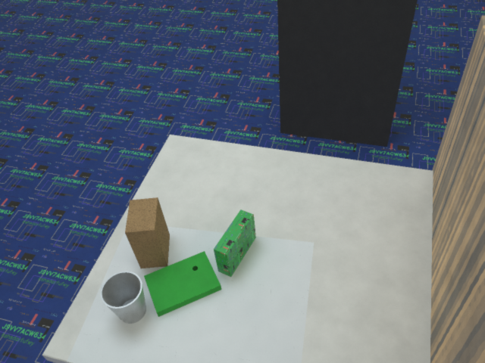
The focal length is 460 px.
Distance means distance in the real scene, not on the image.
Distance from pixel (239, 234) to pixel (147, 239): 19.4 centimeters
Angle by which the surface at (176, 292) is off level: 0°
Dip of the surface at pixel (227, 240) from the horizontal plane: 0°
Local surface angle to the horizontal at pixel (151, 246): 90°
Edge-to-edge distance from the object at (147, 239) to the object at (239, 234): 11.7 centimeters
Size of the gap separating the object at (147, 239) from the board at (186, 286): 1.1 centimeters
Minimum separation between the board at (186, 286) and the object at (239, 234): 1.0 centimeters
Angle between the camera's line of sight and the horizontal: 47°
